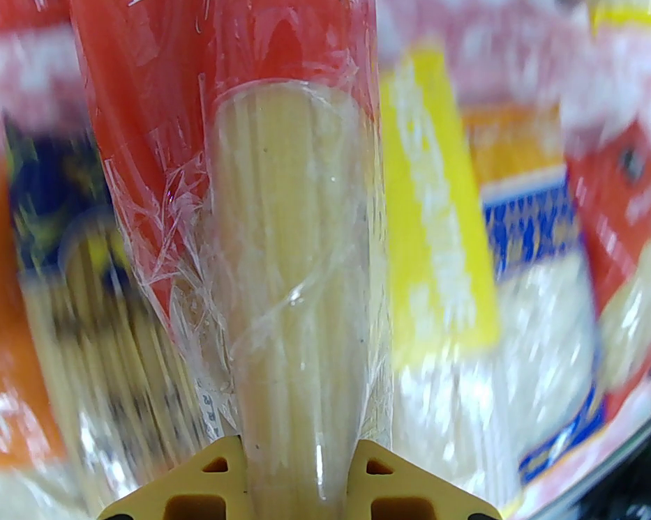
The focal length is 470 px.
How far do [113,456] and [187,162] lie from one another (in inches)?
5.67

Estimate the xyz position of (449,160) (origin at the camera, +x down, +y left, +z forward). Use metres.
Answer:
(-0.045, -0.058, 0.210)

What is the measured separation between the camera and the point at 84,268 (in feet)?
0.554

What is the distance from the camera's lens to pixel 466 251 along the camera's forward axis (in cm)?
21.3

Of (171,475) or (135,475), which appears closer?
(171,475)

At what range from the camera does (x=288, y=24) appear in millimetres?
56

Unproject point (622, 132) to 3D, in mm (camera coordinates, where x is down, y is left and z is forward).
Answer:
(-106, -262, 336)

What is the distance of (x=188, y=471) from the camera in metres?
0.073

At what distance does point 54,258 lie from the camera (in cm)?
16.4

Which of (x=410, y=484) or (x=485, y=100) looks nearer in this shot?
(x=410, y=484)

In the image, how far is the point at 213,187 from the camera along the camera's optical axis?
61 millimetres

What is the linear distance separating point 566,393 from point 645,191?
17.0 centimetres

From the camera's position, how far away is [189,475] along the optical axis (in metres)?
0.073

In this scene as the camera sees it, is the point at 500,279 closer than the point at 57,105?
No

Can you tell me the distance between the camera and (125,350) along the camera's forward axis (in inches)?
6.99

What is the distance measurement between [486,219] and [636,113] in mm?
306

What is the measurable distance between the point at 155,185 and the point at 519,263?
0.705 ft

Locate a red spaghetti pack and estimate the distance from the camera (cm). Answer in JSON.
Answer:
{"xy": [282, 148], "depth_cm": 5.6}
